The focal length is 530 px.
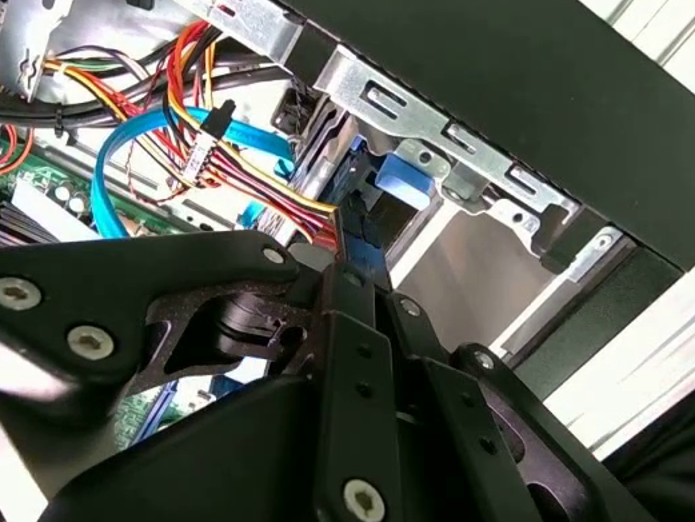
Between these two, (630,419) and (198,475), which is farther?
(630,419)

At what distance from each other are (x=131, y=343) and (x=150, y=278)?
17mm

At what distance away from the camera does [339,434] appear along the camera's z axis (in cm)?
7.2

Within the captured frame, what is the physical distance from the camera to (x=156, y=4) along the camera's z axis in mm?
270

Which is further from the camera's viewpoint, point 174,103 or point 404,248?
point 404,248

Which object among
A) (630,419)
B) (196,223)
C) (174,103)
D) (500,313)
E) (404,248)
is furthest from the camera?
(630,419)

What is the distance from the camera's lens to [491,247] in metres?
0.250

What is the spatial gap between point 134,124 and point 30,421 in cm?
11.8

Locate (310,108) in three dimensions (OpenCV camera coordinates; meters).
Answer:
(-0.019, -0.076, 0.268)

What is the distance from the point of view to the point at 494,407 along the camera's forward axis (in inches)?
4.47

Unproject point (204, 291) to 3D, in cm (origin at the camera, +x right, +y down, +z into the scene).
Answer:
(-2.6, 0.6, 9.5)

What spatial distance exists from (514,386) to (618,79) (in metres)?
0.079

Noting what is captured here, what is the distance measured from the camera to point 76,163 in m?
0.300

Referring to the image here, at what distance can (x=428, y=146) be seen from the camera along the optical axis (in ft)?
0.504

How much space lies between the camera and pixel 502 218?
6.58 inches

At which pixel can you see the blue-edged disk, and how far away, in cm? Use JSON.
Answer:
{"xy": [403, 180], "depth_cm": 15.4}

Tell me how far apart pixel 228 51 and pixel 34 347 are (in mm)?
182

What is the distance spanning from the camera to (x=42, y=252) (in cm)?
7.7
